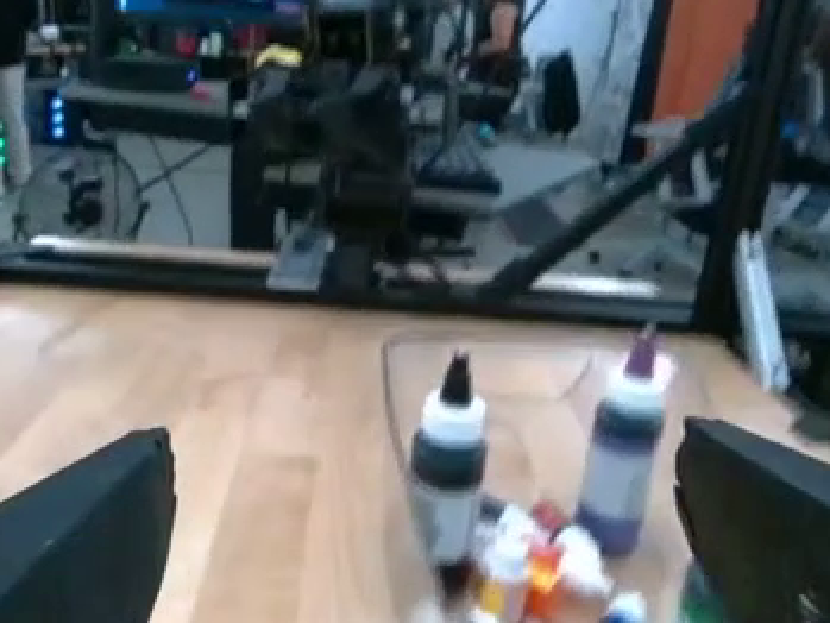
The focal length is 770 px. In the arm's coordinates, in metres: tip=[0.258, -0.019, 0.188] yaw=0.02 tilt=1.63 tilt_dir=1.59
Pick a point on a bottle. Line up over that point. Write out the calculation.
Bottle: pixel (450, 433)
Going straight down, the gripper lands: below the image
Gap right in the image ≈ 0.042 m
Gap up in the image ≈ 0.212 m
Image right, in the arm's axes = (cos(yaw), sin(yaw)) = (cos(0.02), sin(0.02)) = (1.000, 0.020)
Image up, in the arm's axes = (-sin(yaw), cos(yaw)) = (-0.020, 1.000)
Move = gap right · image right + gap up · image up = 0.042 · (1.000, 0.020) + 0.212 · (-0.020, 1.000) = (0.038, 0.213) m
Target = tip + move = (0.258, -0.019) + (0.038, 0.213) = (0.296, 0.194) m
Length of the move = √(0.038² + 0.213²) = 0.216 m
Lined up before moving (within 0.02 m)? 0.216 ≥ 0.02, so no
